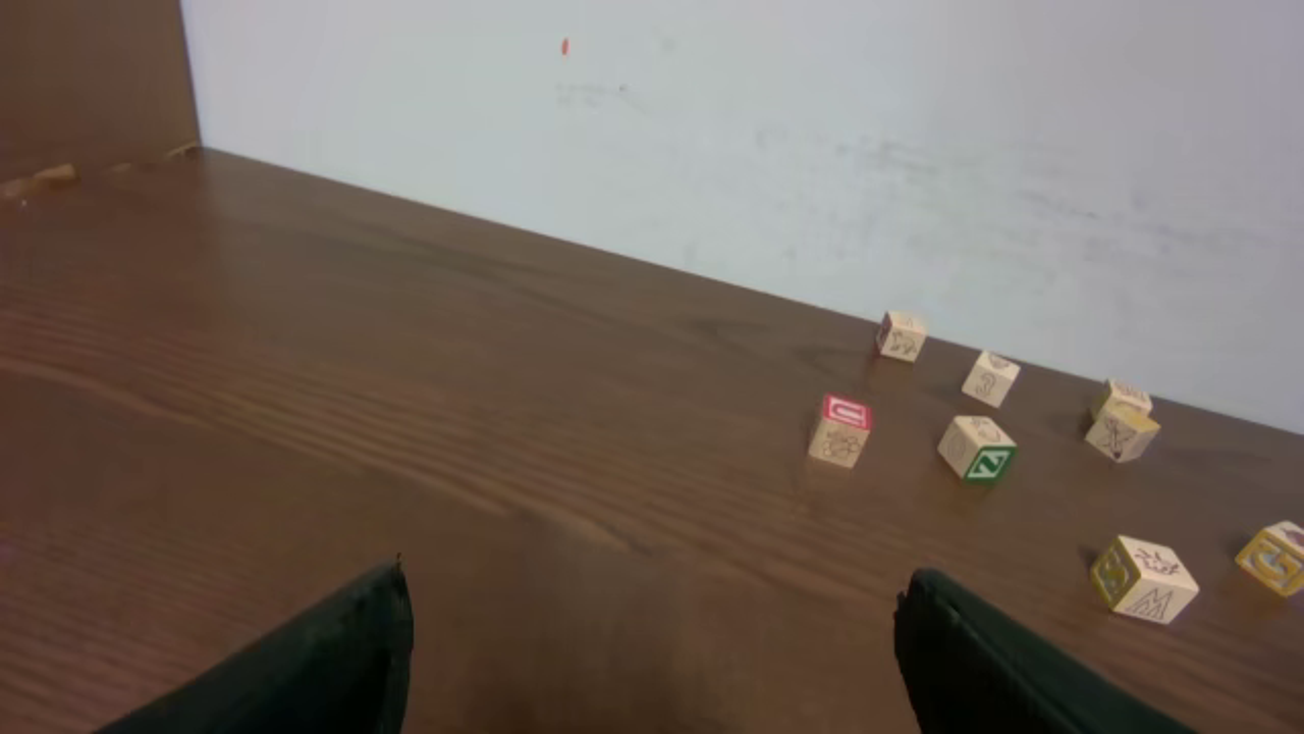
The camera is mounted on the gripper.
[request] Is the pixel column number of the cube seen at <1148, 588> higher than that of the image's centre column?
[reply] yes
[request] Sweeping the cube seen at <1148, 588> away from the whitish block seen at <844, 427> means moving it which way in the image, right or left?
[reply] right
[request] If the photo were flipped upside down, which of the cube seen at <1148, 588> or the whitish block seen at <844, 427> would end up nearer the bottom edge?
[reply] the whitish block
